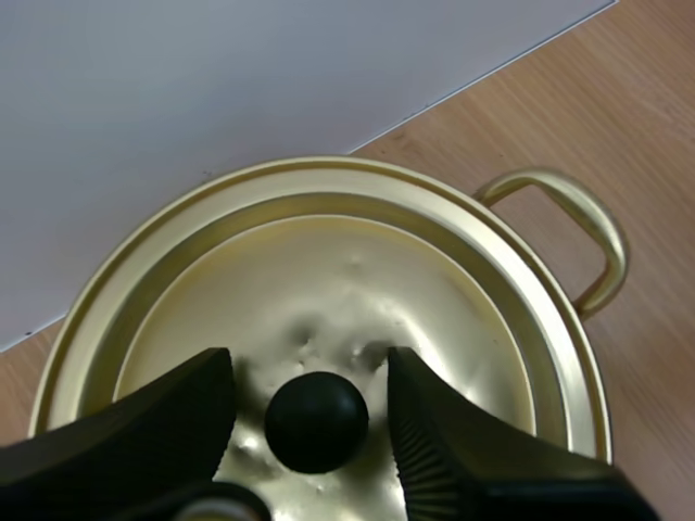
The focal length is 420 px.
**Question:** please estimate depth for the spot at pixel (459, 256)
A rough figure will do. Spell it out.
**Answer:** Fourteen centimetres.

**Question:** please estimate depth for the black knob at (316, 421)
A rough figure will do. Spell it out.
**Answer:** Eleven centimetres.

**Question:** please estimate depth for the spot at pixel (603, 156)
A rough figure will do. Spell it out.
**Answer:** Twenty-three centimetres.

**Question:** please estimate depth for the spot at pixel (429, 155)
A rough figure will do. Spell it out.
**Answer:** Twenty-three centimetres.

